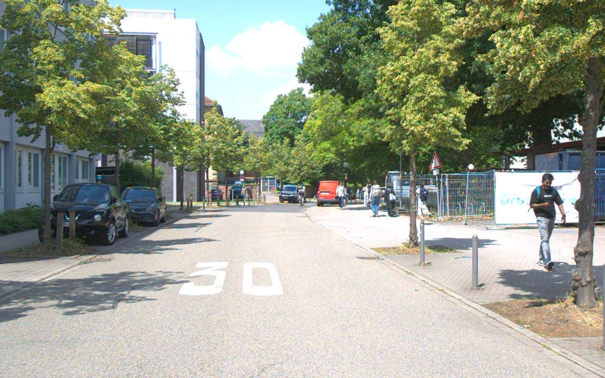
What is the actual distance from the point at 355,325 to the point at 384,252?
320 inches

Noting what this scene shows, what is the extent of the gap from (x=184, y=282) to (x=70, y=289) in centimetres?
169

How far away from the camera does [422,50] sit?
14.2 m

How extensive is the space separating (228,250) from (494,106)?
8738 millimetres

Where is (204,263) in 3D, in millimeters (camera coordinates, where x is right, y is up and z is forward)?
(-1949, -1412, 12871)

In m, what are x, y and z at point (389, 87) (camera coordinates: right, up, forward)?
(2.05, 2.27, 15.11)

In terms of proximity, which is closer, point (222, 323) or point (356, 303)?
point (222, 323)

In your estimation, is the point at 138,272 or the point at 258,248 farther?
the point at 258,248

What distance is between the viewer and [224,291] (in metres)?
9.43

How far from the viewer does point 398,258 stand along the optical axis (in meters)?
14.1

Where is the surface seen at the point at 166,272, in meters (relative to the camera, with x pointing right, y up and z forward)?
(-2.45, -1.43, 11.71)

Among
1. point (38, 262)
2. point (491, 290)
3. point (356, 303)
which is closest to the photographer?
point (356, 303)

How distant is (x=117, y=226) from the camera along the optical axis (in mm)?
17700

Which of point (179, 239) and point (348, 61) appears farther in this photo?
point (348, 61)

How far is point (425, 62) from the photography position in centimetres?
1450

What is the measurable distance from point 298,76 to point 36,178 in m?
14.6

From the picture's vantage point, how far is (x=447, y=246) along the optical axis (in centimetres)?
1632

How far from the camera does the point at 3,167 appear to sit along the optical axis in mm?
25832

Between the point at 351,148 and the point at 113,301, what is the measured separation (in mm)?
48380

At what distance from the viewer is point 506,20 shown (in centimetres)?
689

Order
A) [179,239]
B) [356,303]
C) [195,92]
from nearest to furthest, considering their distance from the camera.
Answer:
[356,303] → [179,239] → [195,92]

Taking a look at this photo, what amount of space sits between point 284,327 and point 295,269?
196 inches

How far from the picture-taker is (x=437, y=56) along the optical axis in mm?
15035
